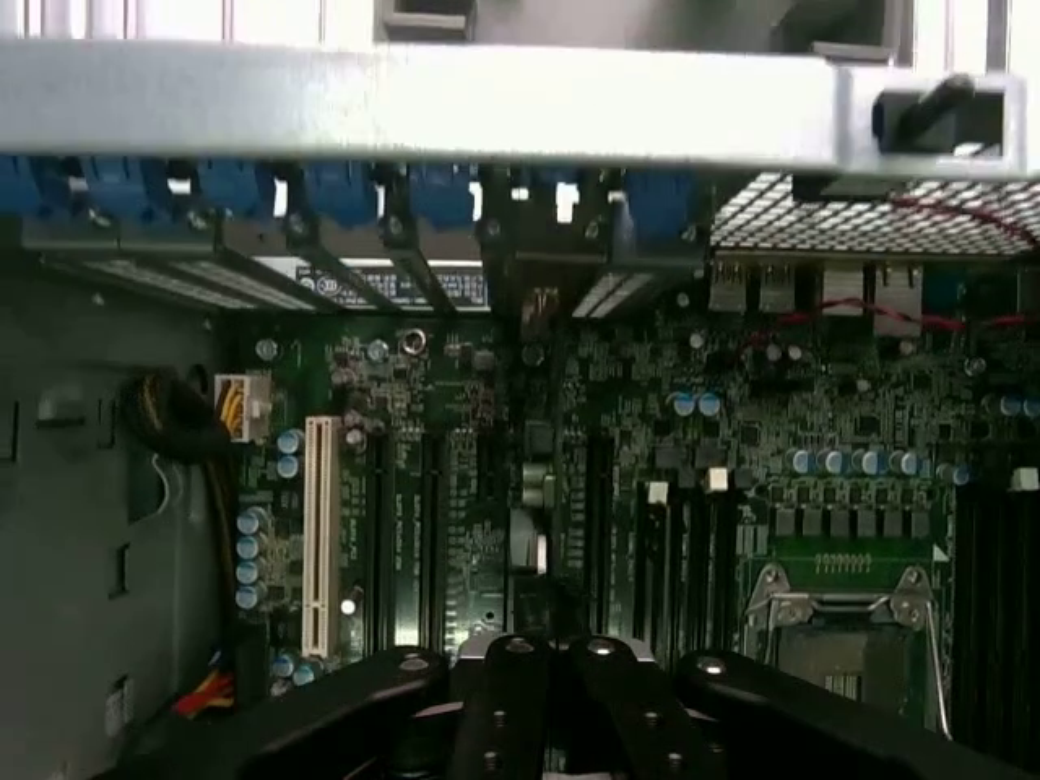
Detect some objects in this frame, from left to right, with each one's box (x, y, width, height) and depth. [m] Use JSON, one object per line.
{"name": "blue plastic slot clip", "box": [81, 156, 93, 68], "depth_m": 0.120}
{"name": "black cable bundle", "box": [120, 372, 117, 257], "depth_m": 0.183}
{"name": "blue plastic slot clip", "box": [197, 159, 79, 64], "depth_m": 0.121}
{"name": "green computer motherboard", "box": [232, 294, 808, 434], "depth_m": 0.244}
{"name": "blue cylindrical capacitor", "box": [276, 455, 23, 24], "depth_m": 0.234}
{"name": "blue cylindrical capacitor", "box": [276, 429, 28, 26], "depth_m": 0.234}
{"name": "white PCI slot", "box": [302, 416, 38, 242], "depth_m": 0.230}
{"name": "blue plastic slot clip", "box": [304, 162, 75, 67], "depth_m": 0.121}
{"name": "black memory slot", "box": [364, 434, 31, 221], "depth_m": 0.240}
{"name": "blue plastic slot clip", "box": [408, 164, 66, 67], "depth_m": 0.123}
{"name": "black memory slot", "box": [419, 432, 29, 221], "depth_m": 0.241}
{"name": "black memory slot", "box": [583, 432, 31, 202], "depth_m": 0.242}
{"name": "blue plastic slot clip", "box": [624, 171, 70, 71], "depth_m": 0.125}
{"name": "black memory slot", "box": [686, 491, 26, 161], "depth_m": 0.242}
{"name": "blue cylindrical capacitor", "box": [697, 392, 25, 26], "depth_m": 0.237}
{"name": "black memory slot", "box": [710, 492, 29, 156], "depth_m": 0.241}
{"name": "blue cylindrical capacitor", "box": [785, 448, 26, 26], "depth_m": 0.237}
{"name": "blue cylindrical capacitor", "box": [852, 450, 29, 26], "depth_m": 0.236}

